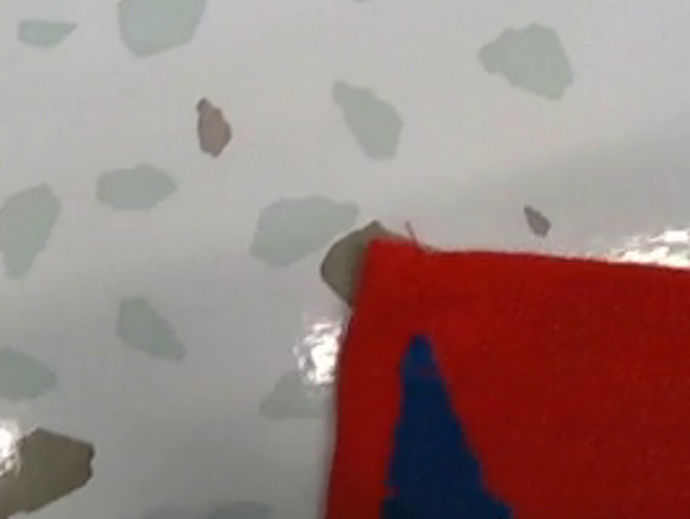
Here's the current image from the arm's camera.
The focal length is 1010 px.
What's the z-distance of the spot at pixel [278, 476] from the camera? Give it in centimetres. 15.2 centimetres
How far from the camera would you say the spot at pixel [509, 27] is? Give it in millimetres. 166 millimetres
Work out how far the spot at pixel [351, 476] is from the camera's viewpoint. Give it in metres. 0.153 metres
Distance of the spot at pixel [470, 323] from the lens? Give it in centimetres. 15.8 centimetres
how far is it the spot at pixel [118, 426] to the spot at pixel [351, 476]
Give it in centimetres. 3.6 centimetres
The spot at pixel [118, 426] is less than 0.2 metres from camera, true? yep
